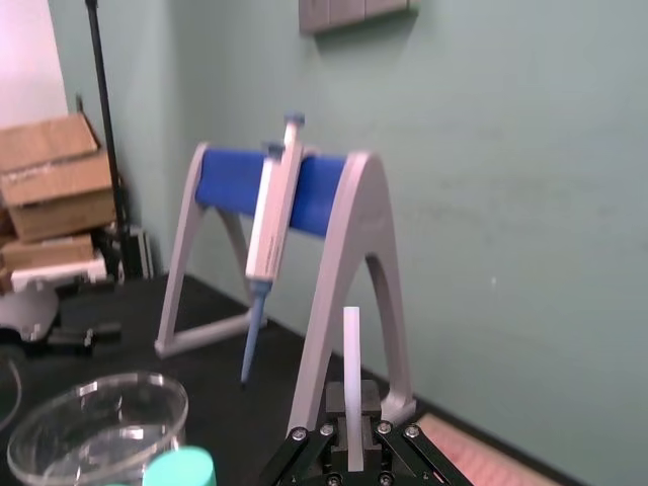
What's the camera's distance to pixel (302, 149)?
~0.344 metres
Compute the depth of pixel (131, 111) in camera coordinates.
~1.600 metres
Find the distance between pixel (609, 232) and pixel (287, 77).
~0.714 metres
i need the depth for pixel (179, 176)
~1.400 metres
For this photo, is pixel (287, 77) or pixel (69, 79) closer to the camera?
pixel (287, 77)
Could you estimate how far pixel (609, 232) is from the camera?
~0.531 metres
